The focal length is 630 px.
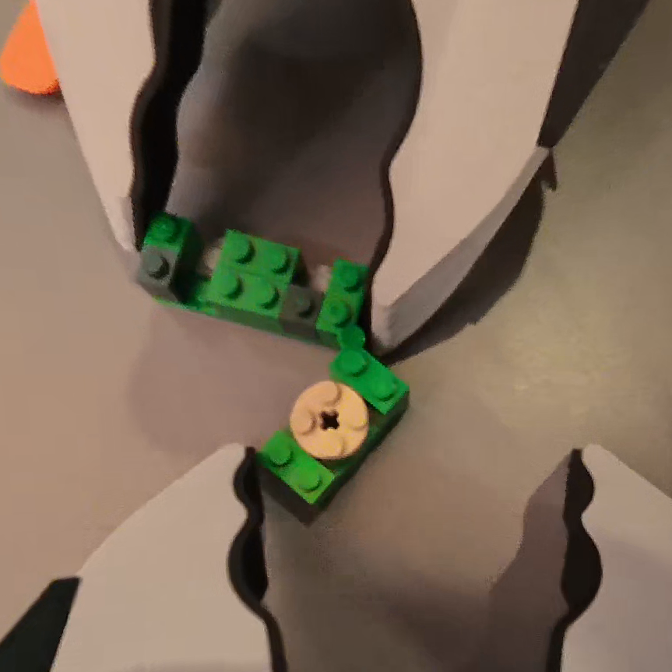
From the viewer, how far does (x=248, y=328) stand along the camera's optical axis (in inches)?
6.21

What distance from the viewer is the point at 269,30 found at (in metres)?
0.183

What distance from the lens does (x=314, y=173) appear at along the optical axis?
169mm

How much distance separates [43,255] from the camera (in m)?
0.170

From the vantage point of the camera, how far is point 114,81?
130mm

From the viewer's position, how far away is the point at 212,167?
17.3cm

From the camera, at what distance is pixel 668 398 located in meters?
0.139

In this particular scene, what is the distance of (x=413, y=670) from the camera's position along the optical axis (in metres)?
0.126

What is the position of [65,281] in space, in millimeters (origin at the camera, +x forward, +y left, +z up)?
(167, 63, 9)

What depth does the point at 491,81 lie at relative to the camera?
4.36 inches
